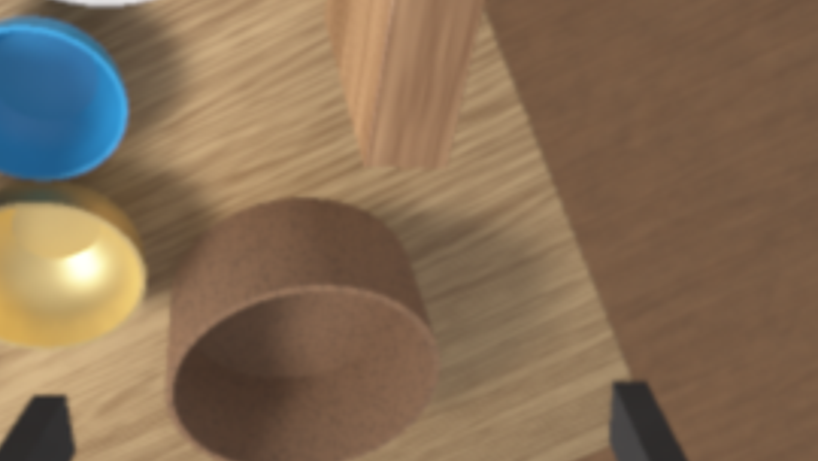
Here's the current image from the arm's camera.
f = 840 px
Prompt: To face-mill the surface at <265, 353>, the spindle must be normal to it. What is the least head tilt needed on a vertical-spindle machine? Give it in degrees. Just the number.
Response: 0

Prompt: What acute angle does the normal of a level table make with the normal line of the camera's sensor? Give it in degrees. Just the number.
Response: 41

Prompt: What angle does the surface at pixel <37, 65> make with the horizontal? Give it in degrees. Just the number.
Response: 0

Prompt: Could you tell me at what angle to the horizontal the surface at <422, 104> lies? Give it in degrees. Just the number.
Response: 0

